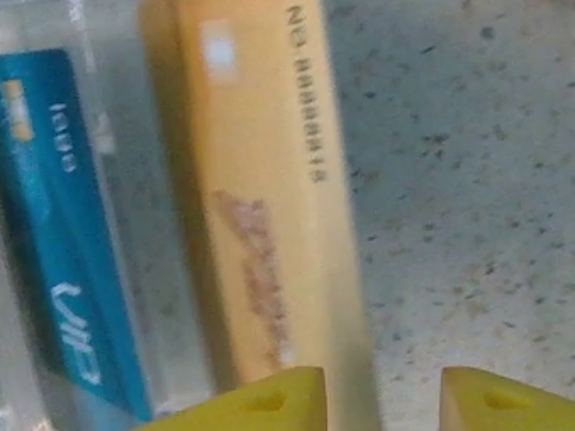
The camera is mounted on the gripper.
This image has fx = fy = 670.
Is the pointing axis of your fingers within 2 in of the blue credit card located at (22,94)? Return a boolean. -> False
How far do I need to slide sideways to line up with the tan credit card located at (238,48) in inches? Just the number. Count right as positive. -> -0.9
